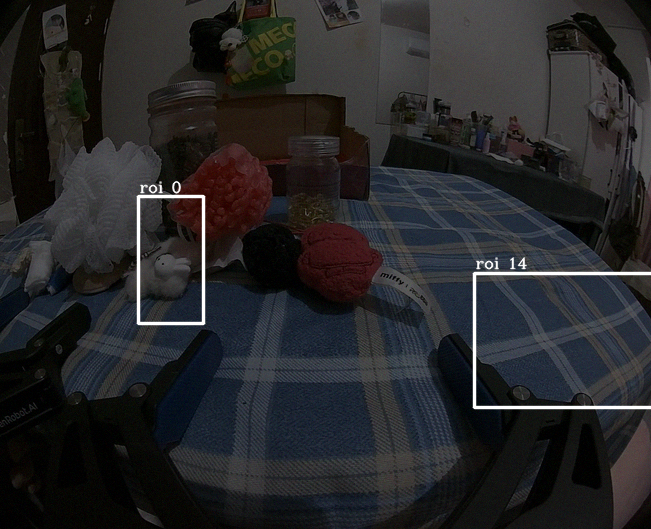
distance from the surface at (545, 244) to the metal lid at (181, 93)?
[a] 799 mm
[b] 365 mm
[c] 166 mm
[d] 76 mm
b

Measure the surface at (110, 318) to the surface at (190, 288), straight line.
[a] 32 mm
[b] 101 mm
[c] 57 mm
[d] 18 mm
c

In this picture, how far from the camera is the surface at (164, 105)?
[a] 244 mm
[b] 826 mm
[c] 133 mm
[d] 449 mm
c

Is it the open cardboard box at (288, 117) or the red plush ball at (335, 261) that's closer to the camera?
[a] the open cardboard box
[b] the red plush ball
b

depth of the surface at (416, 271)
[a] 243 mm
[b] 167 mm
b

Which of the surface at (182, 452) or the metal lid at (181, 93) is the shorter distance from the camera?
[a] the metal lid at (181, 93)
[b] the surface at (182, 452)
b

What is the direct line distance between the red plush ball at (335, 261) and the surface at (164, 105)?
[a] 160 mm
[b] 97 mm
a

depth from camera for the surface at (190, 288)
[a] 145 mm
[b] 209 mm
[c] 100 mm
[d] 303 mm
a

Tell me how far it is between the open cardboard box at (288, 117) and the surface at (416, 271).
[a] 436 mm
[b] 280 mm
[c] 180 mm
a

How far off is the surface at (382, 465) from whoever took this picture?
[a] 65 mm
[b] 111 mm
a

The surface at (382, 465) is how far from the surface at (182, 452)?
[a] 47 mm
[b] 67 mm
b

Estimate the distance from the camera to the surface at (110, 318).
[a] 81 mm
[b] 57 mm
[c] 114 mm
c

